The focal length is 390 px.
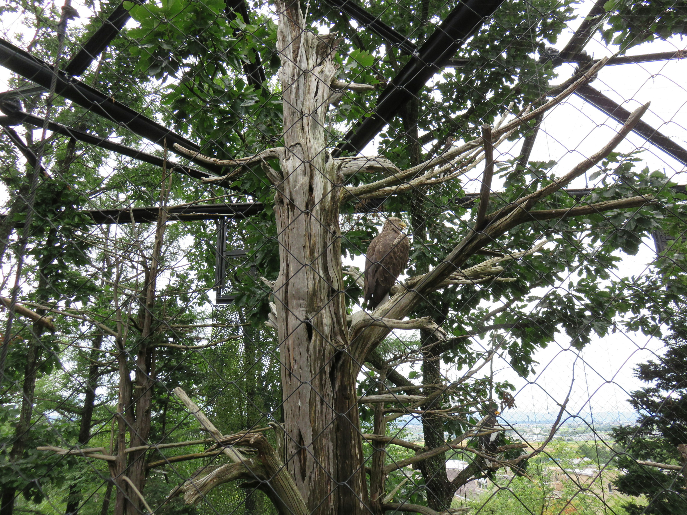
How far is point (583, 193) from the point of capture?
79.5 inches

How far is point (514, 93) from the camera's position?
244cm

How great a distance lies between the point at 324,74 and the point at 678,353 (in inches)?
72.1

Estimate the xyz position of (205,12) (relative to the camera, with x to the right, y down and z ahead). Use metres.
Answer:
(-0.58, -1.02, 1.63)

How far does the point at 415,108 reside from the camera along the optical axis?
307cm

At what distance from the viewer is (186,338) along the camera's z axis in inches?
117

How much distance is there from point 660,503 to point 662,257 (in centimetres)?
129

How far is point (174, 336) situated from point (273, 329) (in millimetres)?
1492

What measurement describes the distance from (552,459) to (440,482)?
1937 millimetres

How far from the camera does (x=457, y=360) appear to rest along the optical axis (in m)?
2.68

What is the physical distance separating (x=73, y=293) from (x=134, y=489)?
2.95ft

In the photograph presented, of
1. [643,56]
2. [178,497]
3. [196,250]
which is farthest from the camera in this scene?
[196,250]

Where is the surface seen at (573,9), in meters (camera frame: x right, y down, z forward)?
(1.28, -1.38, 2.18)

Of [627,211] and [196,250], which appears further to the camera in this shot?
[196,250]

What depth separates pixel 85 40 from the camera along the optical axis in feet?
8.86

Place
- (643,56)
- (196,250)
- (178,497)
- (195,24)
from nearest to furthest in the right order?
(643,56) → (195,24) → (178,497) → (196,250)

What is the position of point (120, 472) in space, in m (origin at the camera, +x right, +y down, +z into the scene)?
(-1.18, 1.14, 2.07)

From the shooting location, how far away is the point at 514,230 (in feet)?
7.57

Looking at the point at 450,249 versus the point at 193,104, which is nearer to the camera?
the point at 193,104

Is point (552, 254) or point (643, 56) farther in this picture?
point (552, 254)

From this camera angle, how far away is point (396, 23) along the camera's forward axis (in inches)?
106

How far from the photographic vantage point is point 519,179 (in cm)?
196

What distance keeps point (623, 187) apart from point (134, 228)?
2.51m
